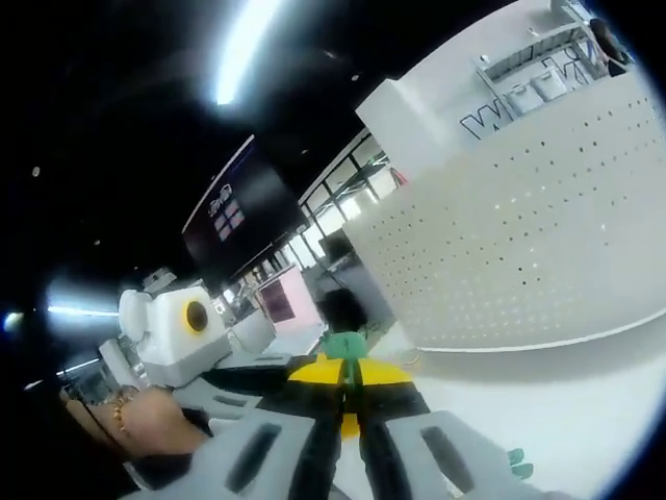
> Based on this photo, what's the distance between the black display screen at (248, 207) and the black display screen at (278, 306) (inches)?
16.5 inches.
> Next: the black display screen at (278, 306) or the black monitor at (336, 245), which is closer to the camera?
The black display screen.
